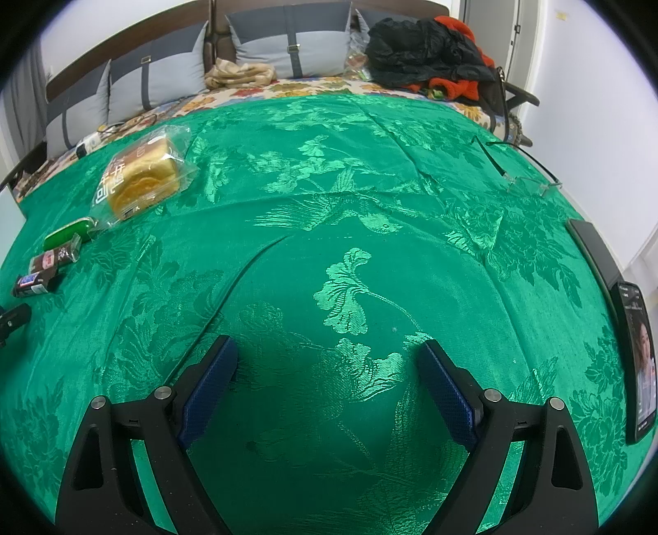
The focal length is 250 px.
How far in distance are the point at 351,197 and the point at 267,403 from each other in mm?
152

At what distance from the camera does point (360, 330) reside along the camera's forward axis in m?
0.12

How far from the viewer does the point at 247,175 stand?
209 mm

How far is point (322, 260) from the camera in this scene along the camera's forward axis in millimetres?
150

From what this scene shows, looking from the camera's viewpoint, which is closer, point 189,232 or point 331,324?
point 331,324

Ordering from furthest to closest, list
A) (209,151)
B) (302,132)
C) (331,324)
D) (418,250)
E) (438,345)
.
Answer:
(302,132), (209,151), (418,250), (331,324), (438,345)

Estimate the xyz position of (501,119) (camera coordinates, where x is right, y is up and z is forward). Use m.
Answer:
(0.730, 0.638, 0.721)

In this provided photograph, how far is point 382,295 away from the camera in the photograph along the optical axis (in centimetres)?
13.5

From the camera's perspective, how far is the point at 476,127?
34.9 centimetres

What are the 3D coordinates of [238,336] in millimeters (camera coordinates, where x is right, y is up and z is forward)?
(-43, -32, 120)

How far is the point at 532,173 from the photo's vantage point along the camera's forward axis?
0.828 feet

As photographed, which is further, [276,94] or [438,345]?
[276,94]

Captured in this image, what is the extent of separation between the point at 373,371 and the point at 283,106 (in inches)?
16.09

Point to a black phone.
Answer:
[640, 366]

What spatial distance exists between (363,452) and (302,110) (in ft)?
1.36

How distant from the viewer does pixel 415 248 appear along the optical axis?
157 millimetres

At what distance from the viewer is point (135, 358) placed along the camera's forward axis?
0.11 m
